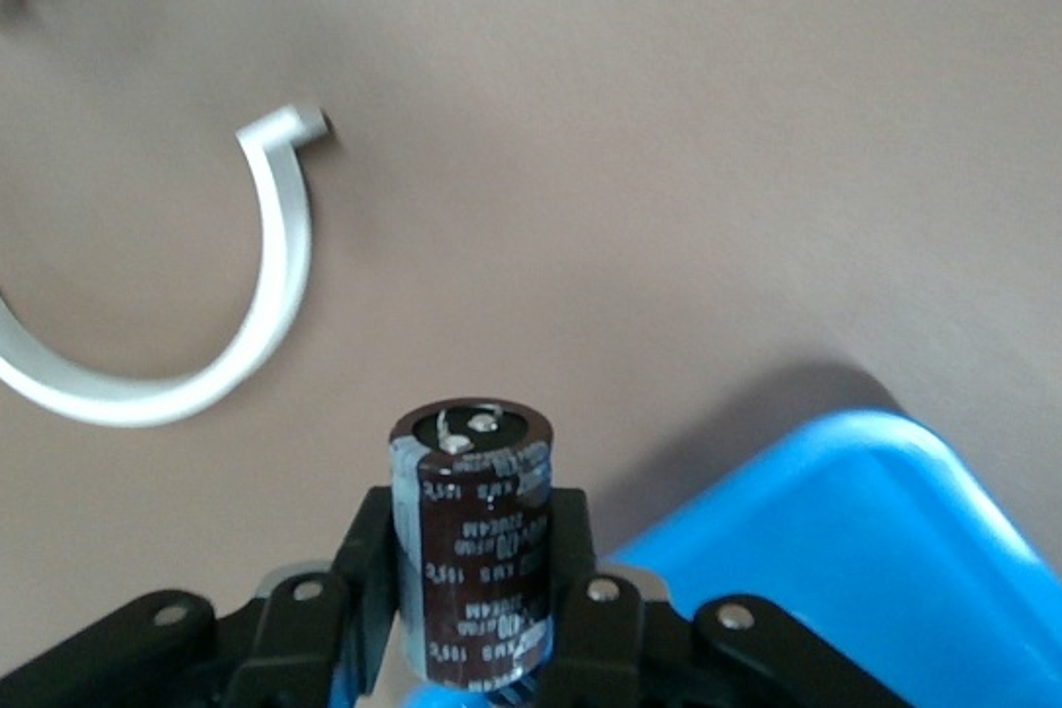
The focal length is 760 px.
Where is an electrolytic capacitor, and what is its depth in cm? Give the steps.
Position in the image: (471, 479)
Endpoints: (471, 401), (471, 689)
Span in the image = 689 - 401 = 288 px
Actual span ≈ 5.1 cm
Distance from the camera = focal length * actual span / span in the image = 760 * 5.1 / 288 = 13.5 cm
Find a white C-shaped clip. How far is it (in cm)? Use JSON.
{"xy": [145, 401], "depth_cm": 30.9}
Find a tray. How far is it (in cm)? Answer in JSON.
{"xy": [868, 546], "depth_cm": 30.7}
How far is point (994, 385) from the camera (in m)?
0.29
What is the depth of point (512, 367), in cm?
31.3
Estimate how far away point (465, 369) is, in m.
0.32
